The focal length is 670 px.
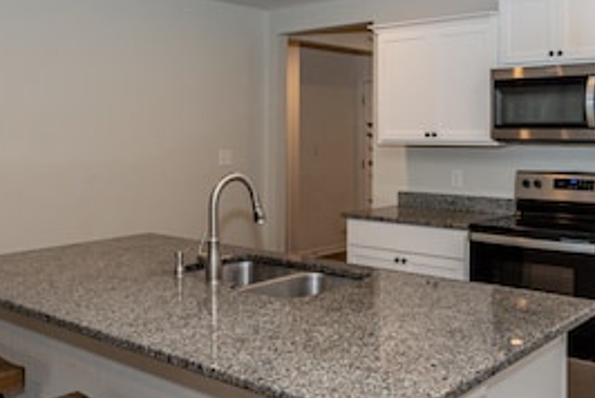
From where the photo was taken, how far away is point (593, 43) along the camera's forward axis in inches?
129

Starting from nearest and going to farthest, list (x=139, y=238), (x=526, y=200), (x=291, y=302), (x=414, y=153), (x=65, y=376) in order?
(x=291, y=302), (x=65, y=376), (x=139, y=238), (x=526, y=200), (x=414, y=153)

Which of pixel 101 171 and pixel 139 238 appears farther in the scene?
pixel 101 171

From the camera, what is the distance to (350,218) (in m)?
4.32

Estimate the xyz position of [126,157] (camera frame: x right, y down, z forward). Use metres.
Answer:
(-1.13, -0.30, 4.72)

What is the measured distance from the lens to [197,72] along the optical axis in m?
5.07

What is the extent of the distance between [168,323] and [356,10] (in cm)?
355

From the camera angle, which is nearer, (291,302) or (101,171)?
(291,302)

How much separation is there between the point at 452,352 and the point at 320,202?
5752 mm

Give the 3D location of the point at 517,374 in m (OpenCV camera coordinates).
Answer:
(0.58, 0.46, 1.76)

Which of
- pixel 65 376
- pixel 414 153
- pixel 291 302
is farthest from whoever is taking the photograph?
pixel 414 153

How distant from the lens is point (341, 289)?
228cm

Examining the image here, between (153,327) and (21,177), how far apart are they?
2.76 m

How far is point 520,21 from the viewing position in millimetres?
3563

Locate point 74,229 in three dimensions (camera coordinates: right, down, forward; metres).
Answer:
(-1.38, 0.17, 4.52)

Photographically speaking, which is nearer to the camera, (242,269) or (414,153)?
(242,269)

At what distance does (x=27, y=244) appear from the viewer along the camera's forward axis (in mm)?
4322

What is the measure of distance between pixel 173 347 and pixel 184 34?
3.68 meters

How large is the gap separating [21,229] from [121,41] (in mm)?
1361

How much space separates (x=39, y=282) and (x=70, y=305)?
1.17 feet

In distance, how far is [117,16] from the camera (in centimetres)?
460

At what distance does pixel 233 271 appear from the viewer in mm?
2678

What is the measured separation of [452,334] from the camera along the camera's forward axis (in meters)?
1.69
